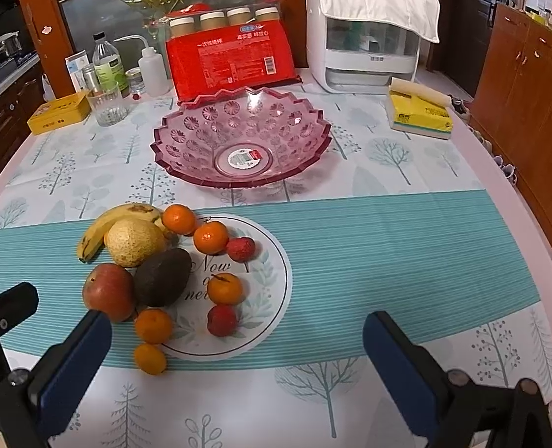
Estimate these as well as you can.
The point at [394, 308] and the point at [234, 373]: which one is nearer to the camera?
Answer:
Comparing the point at [394, 308] with the point at [234, 373], the nearer to the camera is the point at [234, 373].
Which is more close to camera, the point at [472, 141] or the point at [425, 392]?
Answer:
Checking the point at [472, 141] against the point at [425, 392], the one with less depth is the point at [425, 392].
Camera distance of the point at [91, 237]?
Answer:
The z-distance from the camera to the point at [91, 237] is 35.7 cm.
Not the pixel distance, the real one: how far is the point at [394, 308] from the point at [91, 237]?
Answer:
Going straight from the point at [394, 308] to the point at [91, 237] covers 40.6 cm.
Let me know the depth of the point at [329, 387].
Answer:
The point at [329, 387] appears at a camera distance of 27.6 cm.
